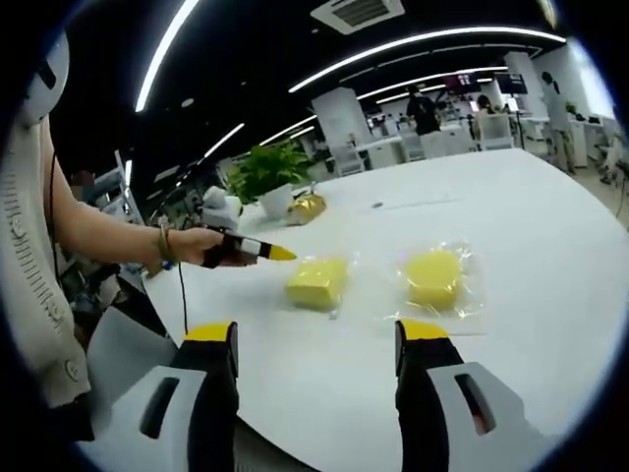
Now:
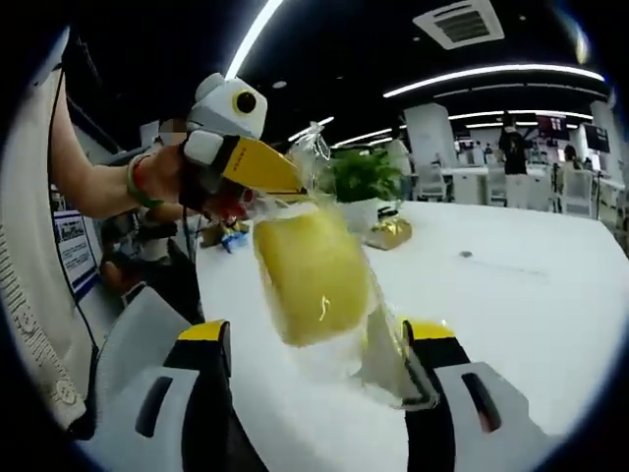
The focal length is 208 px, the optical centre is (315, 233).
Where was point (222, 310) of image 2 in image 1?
[177, 316]
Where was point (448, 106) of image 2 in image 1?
[355, 87]
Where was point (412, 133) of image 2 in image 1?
[323, 120]
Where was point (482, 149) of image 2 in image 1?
[394, 120]
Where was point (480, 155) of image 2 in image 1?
[393, 126]
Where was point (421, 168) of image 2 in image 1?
[336, 151]
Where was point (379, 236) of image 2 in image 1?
[295, 214]
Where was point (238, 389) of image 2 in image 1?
hidden
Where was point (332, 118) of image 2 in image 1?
[243, 124]
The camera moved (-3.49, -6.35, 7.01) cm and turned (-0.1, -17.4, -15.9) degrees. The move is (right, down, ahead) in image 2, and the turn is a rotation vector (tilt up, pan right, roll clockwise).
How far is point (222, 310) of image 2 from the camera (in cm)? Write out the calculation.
Match in image 1: (177, 316)
Lens distortion: too large to triangulate
Depth ≈ 46.1 cm
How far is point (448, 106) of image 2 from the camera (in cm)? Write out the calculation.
Match in image 1: (355, 87)
Lens distortion: too large to triangulate
Depth ≈ 401.3 cm
